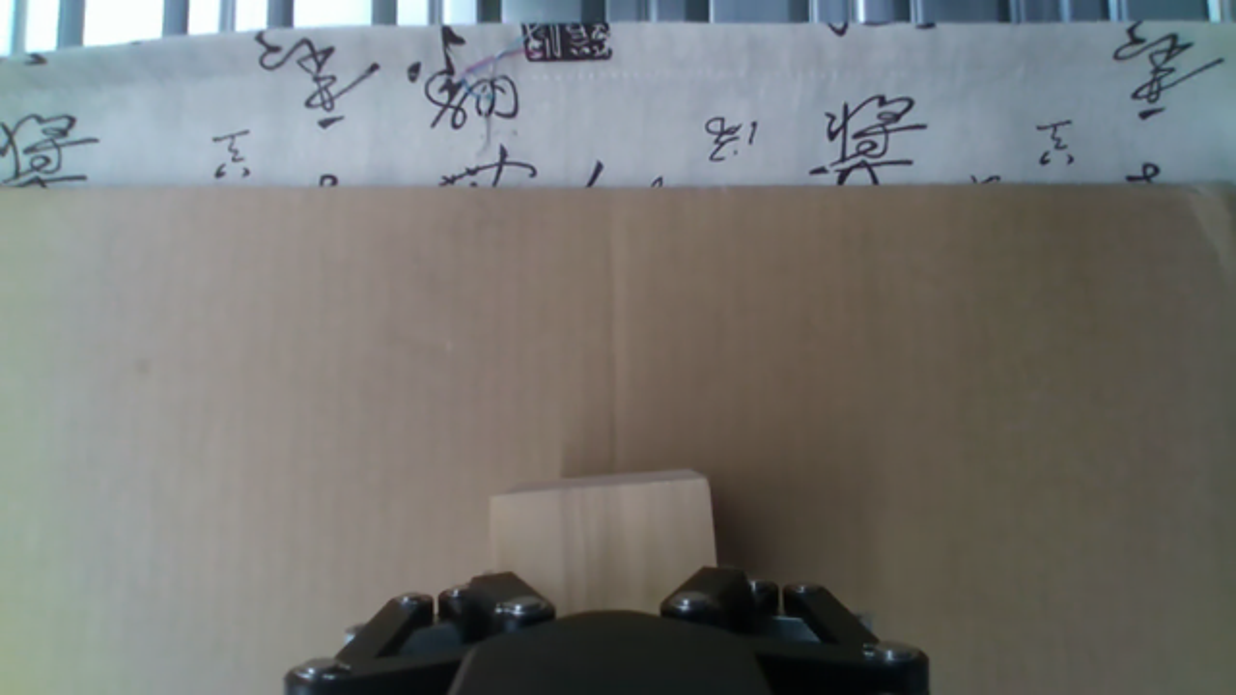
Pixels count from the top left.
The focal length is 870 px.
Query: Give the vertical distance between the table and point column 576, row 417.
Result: Its height is 0.000 m.
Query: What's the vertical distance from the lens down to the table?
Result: The camera is at 0.308 m.
